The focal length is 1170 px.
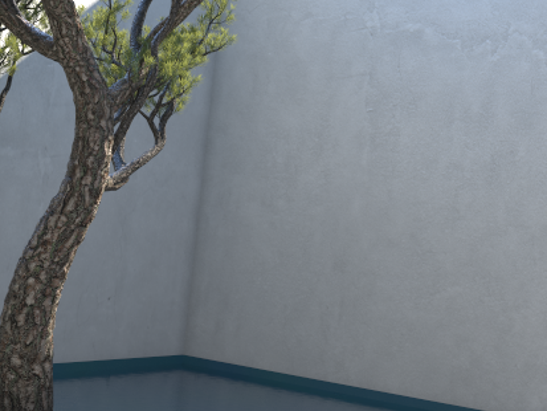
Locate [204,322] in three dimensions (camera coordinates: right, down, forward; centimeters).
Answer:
(-40, 69, 692)

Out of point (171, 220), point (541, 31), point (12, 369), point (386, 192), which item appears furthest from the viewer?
point (171, 220)

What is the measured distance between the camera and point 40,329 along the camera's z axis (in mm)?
3551

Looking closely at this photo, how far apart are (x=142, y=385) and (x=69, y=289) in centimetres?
64

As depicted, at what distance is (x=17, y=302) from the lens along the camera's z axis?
3531 mm

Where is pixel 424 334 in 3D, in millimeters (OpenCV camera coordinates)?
(791, 674, 6123)

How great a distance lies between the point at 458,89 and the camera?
6104mm

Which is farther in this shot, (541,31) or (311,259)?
(311,259)

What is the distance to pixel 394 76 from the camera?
20.7 ft

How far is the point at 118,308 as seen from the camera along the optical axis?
647 cm

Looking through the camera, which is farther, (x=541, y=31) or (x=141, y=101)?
(x=541, y=31)

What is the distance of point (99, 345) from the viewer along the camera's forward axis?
20.9 feet

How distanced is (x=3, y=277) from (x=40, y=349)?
7.49 feet

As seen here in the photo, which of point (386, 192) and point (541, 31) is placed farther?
point (386, 192)

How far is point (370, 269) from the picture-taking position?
249 inches

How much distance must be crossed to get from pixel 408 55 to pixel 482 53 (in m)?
0.43

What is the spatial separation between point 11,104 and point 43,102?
0.21 meters

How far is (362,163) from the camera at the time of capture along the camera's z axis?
6395 mm

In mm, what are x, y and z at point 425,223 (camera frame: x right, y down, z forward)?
(804, 94, 6158)

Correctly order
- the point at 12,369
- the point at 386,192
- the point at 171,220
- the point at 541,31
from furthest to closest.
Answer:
the point at 171,220 > the point at 386,192 > the point at 541,31 > the point at 12,369

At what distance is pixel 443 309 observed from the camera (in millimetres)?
6073

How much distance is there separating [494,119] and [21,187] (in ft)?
7.89

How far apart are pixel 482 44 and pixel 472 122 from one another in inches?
16.2
